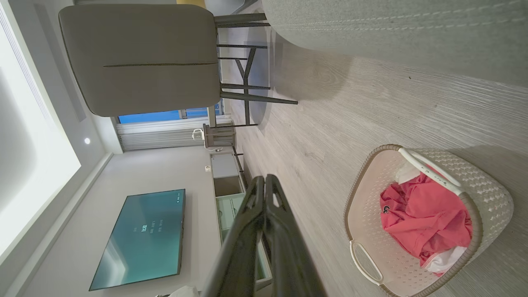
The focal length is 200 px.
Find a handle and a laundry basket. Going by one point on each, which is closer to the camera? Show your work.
Handle: at (415, 158), depth ~ 32.0 cm
Laundry basket: at (389, 267), depth ~ 44.9 cm
Comparison: 32.0 < 44.9
Answer: handle
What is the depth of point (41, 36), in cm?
230.1
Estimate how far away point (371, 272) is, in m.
0.449
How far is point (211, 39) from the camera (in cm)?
85.5
